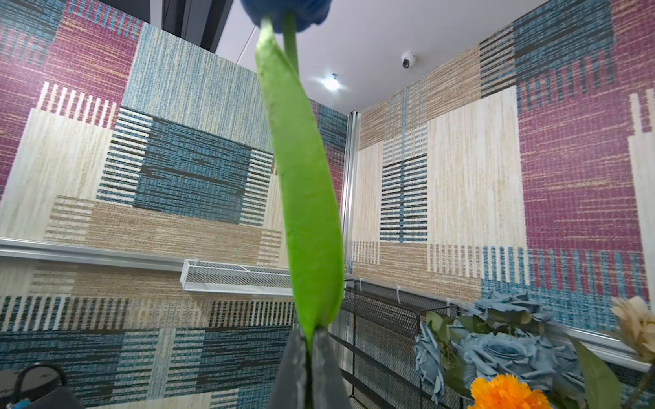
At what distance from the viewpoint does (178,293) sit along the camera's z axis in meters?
0.631

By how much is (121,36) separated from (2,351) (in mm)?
657

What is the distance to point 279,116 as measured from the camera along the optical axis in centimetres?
9.1

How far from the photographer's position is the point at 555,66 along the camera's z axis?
502 mm

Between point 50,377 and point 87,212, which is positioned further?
point 87,212

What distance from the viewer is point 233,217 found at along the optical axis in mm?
719

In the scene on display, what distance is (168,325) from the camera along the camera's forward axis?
616mm

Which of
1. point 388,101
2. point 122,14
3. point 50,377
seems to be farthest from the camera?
point 388,101

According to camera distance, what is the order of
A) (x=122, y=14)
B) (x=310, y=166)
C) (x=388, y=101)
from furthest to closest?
(x=388, y=101) > (x=122, y=14) > (x=310, y=166)

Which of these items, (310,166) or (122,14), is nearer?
(310,166)

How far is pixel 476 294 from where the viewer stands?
1.877 ft

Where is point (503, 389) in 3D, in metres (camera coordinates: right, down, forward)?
(0.176, 0.174, 0.288)

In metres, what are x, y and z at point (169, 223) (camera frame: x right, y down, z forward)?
(-0.390, 0.042, 0.627)

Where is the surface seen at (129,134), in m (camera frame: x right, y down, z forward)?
(-0.468, -0.155, 0.587)

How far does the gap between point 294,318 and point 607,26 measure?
880mm

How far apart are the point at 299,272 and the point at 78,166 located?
2.279 feet

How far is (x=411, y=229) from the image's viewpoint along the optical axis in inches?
28.28

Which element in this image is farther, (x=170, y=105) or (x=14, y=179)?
(x=170, y=105)

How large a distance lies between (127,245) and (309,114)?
67.1 cm

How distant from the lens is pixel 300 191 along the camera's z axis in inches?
3.56

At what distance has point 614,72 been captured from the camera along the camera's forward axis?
0.441m

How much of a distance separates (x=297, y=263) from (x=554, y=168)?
1.868 feet

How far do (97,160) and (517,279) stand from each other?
0.886 meters
